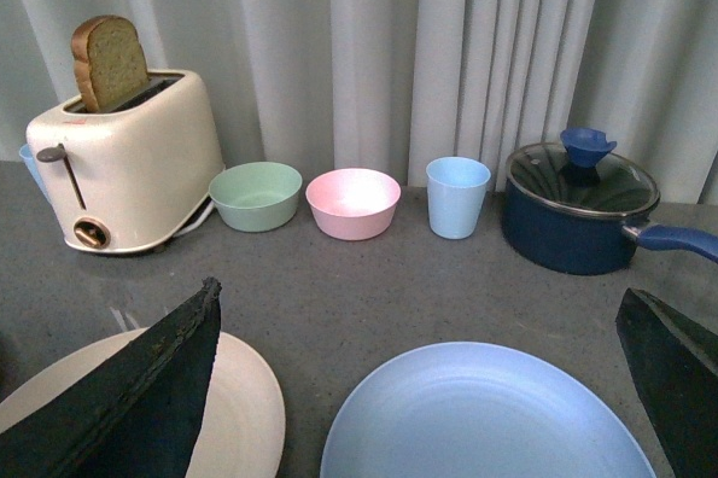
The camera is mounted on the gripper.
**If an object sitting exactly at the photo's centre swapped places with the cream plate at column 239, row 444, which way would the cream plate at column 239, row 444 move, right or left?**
right

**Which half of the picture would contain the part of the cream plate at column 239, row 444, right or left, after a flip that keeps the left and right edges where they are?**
left

